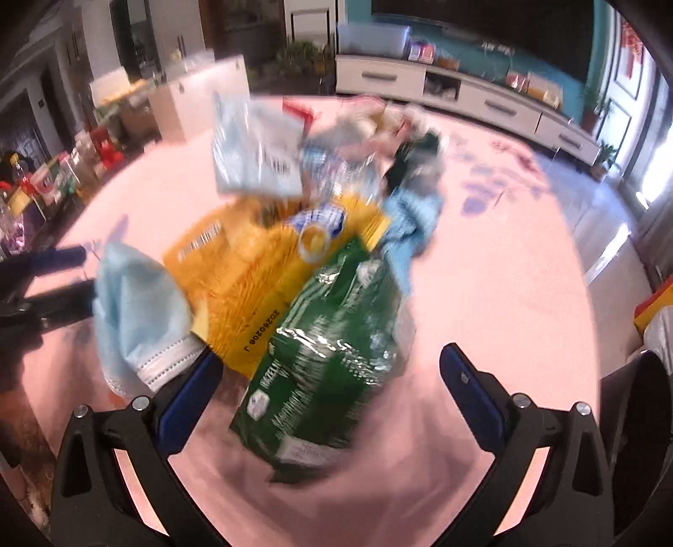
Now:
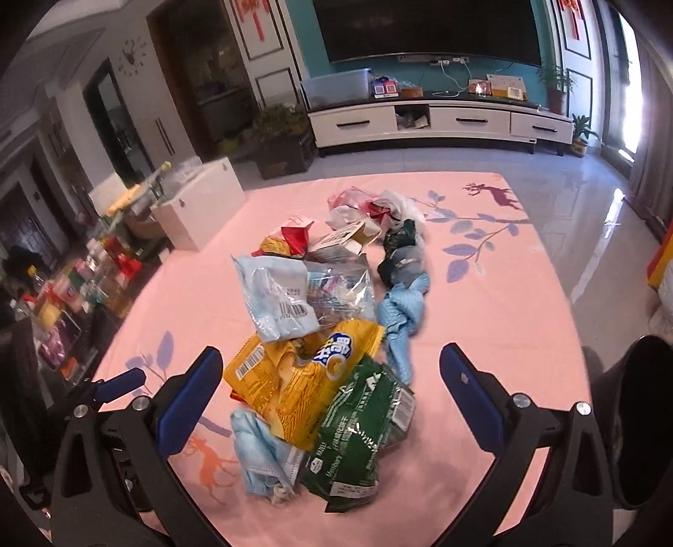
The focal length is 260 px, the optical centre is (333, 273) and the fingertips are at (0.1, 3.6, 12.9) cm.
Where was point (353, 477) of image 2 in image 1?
[321, 430]
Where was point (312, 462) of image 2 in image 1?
[251, 397]
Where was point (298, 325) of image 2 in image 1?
[274, 180]
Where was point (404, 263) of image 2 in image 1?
[418, 173]
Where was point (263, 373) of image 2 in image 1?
[210, 252]
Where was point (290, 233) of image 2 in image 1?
[292, 112]
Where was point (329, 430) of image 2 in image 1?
[291, 338]
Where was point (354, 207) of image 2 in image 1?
[370, 113]
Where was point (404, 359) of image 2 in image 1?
[404, 275]
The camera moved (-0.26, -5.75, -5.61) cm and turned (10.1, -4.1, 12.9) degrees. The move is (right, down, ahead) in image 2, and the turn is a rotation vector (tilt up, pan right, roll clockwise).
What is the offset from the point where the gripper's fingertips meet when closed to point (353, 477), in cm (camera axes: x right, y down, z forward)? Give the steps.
Same point in image 1: (321, 430)
Lens distortion: too large to triangulate
Depth by eye ~ 13.0 cm
Right of the camera ~ 1.3 cm
Down from the camera ~ 13.3 cm
From the fingertips = (right, down, depth) - fingertips = (1.3, 13.3, 13.0) - (0.1, 3.6, 12.9) = (1.2, 9.7, 0.1) cm
Between the fingers? no
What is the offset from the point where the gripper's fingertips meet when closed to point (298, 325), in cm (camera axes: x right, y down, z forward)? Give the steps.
Same point in image 1: (274, 180)
Lens distortion: small
Corrected for the turn = (274, 180) rotated by (-10.1, 4.1, -12.9) degrees = (282, 242)
Parallax in y = 242 - 325 = -83 px
Pixels from centre = 242 - 273 = -31 px
Depth = (focal length * move down - pixels from centre * move ahead) / parallax = (260 * (-5.75) - (-31) * (-5.61)) / (-83) = (-1495 - 173.91) / (-83) = -1668.91 / (-83) = 20.1 cm
Right of the camera = (x - centre x) * depth / focal length = (298 - 333) * 20.1 / 260 = -2.7 cm
Down from the camera = (y - centre y) * depth / focal length = (325 - 273) * 20.1 / 260 = 4.0 cm
From the fingertips = (right, down, depth) - fingertips = (-2.7, 4.0, 20.1) - (0.1, 3.6, 12.9) = (-2.8, 0.4, 7.2) cm
Between the fingers? no
